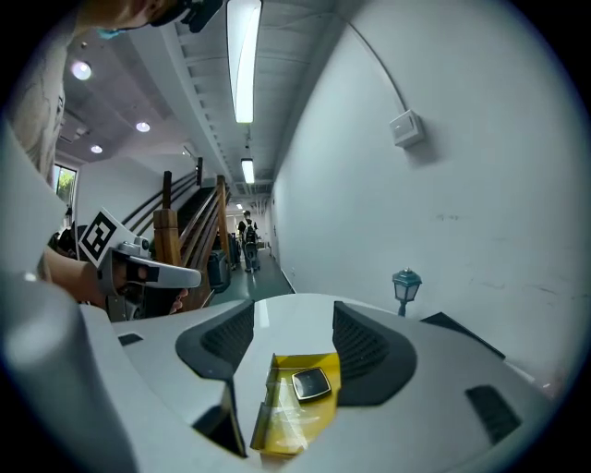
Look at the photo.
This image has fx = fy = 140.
The depth gap between pixel (334,170) and the farther pixel (287,161) is 1.12 m.
Of the two, pixel (266,131) and pixel (263,200), the one nearest the camera is pixel (266,131).
Pixel (283,105) has a depth from the camera of 1.38 m.
Of pixel (291,145) and pixel (379,298), the one nearer the lens is pixel (379,298).
The 3D distance between pixel (334,170) and pixel (266,131) comes to 1.81 m.
